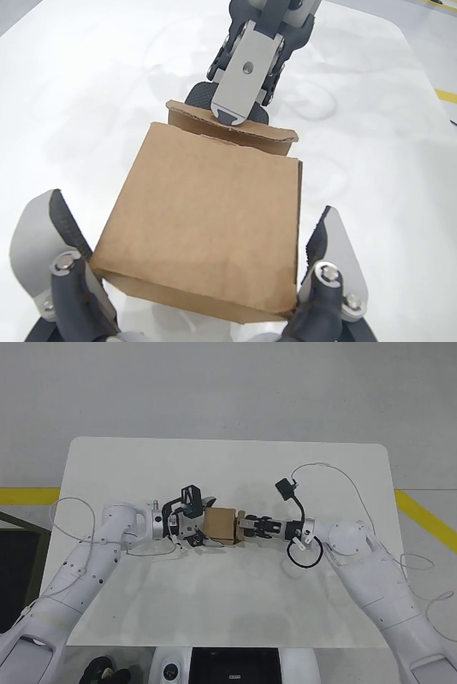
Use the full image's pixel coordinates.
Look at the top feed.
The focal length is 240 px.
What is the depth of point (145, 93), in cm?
25.3
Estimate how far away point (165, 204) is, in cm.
10.3
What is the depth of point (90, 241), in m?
0.171
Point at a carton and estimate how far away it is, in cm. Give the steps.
Pixel: (207, 229)
Opposite edges: (121, 191), (297, 234)
Span in the image = sqrt((297 - 121)**2 + (234 - 191)**2) = 181 px
Real span ~ 8.0 cm
Distance = focal length * real span / span in the image = 240 * 8.0 / 181 = 10.6 cm
